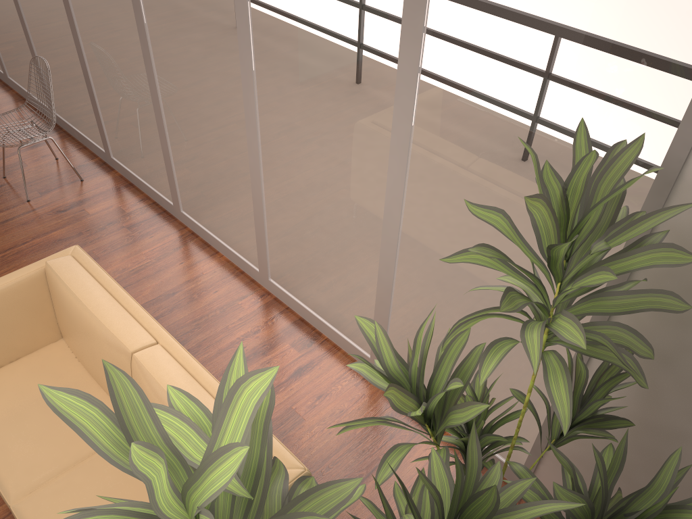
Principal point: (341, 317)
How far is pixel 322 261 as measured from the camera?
331 centimetres

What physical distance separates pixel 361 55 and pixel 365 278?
43.5 inches

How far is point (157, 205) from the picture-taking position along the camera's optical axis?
183 inches

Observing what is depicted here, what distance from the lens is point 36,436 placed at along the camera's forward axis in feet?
8.67

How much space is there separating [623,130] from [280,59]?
1.61 meters

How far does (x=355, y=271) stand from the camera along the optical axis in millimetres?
3117

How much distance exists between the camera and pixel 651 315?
1987 millimetres

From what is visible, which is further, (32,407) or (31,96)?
(31,96)

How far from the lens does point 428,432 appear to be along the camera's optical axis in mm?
1881

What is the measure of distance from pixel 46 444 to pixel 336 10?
7.20 ft

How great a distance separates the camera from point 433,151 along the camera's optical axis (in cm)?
233

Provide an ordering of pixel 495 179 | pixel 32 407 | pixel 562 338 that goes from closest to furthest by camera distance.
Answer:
pixel 562 338, pixel 495 179, pixel 32 407

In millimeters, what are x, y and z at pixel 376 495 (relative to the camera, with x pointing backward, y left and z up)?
(-2953, -170, -879)

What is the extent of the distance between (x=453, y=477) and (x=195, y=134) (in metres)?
2.51

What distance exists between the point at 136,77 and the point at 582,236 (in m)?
3.34

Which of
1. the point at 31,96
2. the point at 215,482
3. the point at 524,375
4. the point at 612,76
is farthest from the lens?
the point at 31,96

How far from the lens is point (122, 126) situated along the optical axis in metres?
4.43

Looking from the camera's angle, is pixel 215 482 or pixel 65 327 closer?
pixel 215 482

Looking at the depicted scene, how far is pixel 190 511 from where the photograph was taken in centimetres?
90

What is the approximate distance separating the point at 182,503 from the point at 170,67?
3.19 metres

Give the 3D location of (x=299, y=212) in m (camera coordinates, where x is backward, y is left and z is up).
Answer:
(-3.24, 0.23, 0.57)

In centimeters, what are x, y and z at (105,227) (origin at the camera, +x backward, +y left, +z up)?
(-443, 176, 67)

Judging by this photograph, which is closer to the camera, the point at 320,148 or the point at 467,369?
the point at 467,369
